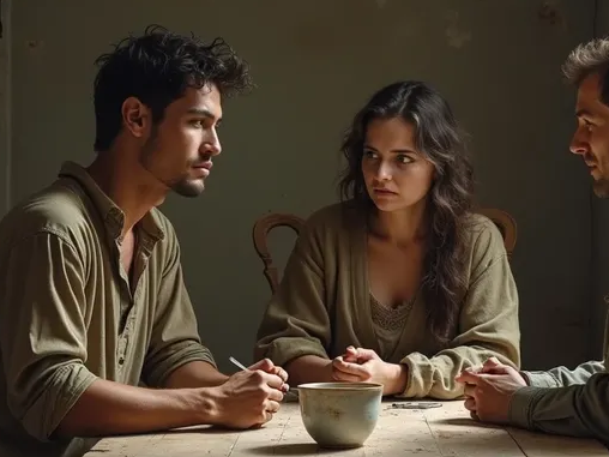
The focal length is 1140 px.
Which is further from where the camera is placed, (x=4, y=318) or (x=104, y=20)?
(x=104, y=20)

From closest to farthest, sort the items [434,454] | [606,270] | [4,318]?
[434,454]
[4,318]
[606,270]

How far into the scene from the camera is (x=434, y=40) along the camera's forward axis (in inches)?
167

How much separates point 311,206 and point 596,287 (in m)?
1.10

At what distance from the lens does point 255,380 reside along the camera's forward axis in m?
2.06

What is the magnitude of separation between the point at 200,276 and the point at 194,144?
1890 millimetres

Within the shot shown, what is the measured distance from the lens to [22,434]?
2188 millimetres

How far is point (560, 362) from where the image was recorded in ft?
14.0

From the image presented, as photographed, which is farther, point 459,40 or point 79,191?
point 459,40

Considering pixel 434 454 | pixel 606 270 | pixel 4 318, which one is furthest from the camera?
pixel 606 270

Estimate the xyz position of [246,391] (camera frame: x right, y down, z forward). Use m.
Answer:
(-0.10, 0.29, 2.05)

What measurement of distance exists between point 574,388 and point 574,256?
2300mm

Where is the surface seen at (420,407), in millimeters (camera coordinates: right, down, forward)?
(239, 369, 2350)

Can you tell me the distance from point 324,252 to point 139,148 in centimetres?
66

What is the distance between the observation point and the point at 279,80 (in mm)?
4278

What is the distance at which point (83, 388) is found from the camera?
2018 mm

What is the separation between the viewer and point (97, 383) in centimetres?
204

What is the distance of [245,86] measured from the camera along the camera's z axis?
8.69 feet

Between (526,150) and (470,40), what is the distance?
46 centimetres

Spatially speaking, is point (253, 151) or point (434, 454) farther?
point (253, 151)

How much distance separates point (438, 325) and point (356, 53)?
173cm

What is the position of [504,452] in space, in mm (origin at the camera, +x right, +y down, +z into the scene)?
(319, 358, 1812)

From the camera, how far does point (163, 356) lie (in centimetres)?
261
